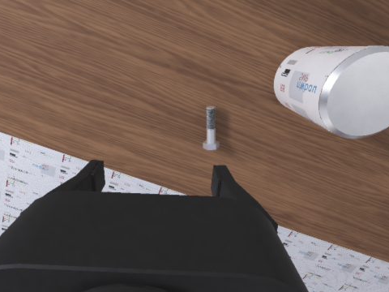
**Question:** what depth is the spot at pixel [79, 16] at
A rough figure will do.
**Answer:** 26 cm.

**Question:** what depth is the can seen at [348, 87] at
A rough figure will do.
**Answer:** 20 cm.

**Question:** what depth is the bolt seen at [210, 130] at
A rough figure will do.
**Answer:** 30 cm.

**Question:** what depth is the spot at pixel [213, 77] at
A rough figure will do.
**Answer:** 29 cm.

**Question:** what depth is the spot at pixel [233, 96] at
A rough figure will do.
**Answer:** 30 cm.

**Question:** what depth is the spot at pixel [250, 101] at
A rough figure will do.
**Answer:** 31 cm.

